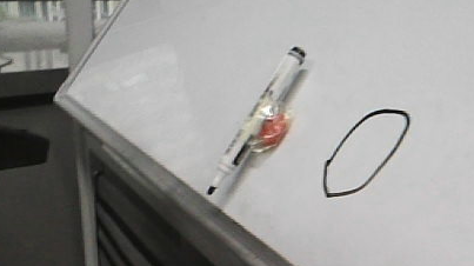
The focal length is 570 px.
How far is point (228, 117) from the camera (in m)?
0.525
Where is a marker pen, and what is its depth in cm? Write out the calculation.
Location: (267, 106)
Endpoints: (218, 186), (302, 50)
Apparent size = sqrt((302 - 218)^2 + (186 - 50)^2) = 160 px
Real size: about 12.9 cm
Depth = focal length * real size / apparent size = 570 * 12.9 / 160 = 46.0 cm
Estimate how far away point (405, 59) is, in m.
0.410
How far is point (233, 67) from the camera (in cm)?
55.4
